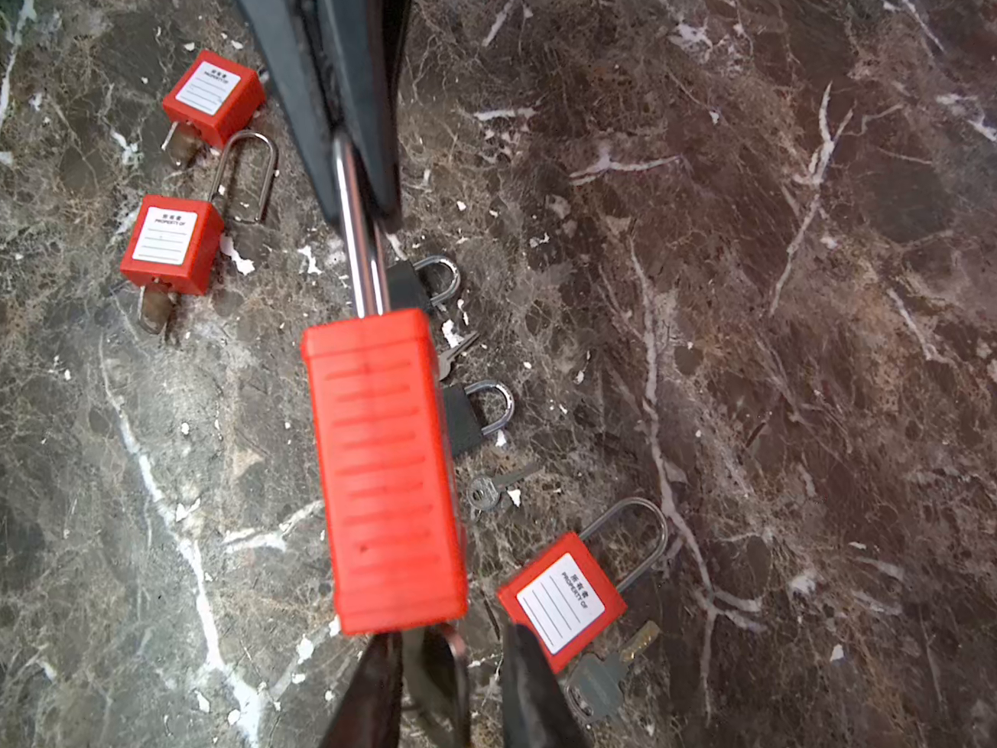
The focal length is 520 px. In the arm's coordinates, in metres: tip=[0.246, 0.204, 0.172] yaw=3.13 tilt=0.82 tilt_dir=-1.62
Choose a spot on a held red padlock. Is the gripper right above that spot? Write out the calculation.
Held red padlock: at (386, 473)
Spot straight below the gripper: (441, 654)
Gap right in the image ~ -0.009 m
Gap up in the image ~ 0.027 m
Image right, in the arm's axes = (cos(yaw), sin(yaw)) = (cos(3.13), sin(3.13)) = (-1.000, 0.012)
Image up, in the arm's axes = (-sin(yaw), cos(yaw)) = (-0.012, -1.000)
Move = gap right * image right + gap up * image up = -0.009 * (-1.000, 0.012) + 0.027 * (-0.012, -1.000) = (0.009, -0.027) m
Goal = tip + move = (0.246, 0.204) + (0.009, -0.027) = (0.255, 0.177) m
Distance to move = sqrt(0.009**2 + (-0.027)**2) = 0.028 m
Lined up (within 0.02 m)? 0.028 >= 0.02, so no
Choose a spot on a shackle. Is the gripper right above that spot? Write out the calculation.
Shackle: at (363, 258)
Spot straight below the gripper: (441, 654)
Gap right in the image ~ -0.015 m
Gap up in the image ~ 0.062 m
Image right, in the arm's axes = (cos(yaw), sin(yaw)) = (cos(3.13), sin(3.13)) = (-1.000, 0.012)
Image up, in the arm's axes = (-sin(yaw), cos(yaw)) = (-0.012, -1.000)
Move = gap right * image right + gap up * image up = -0.015 * (-1.000, 0.012) + 0.062 * (-0.012, -1.000) = (0.014, -0.062) m
Goal = tip + move = (0.246, 0.204) + (0.014, -0.062) = (0.260, 0.142) m
Distance to move = sqrt(0.014**2 + (-0.062)**2) = 0.064 m
Lined up (within 0.02 m)? 0.064 >= 0.02, so no
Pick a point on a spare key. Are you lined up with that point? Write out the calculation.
Spare key: at (485, 495)
Spot straight below the gripper: (441, 654)
Gap right in the image ~ 0.028 m
Gap up in the image ~ 0.043 m
Image right, in the arm's axes = (cos(yaw), sin(yaw)) = (cos(3.13), sin(3.13)) = (-1.000, 0.012)
Image up, in the arm's axes = (-sin(yaw), cos(yaw)) = (-0.012, -1.000)
Move = gap right * image right + gap up * image up = 0.028 * (-1.000, 0.012) + 0.043 * (-0.012, -1.000) = (-0.029, -0.043) m
Goal = tip + move = (0.246, 0.204) + (-0.029, -0.043) = (0.217, 0.161) m
Distance to move = sqrt((-0.029)**2 + (-0.043)**2) = 0.052 m
Lined up (within 0.02 m)? 0.052 >= 0.02, so no
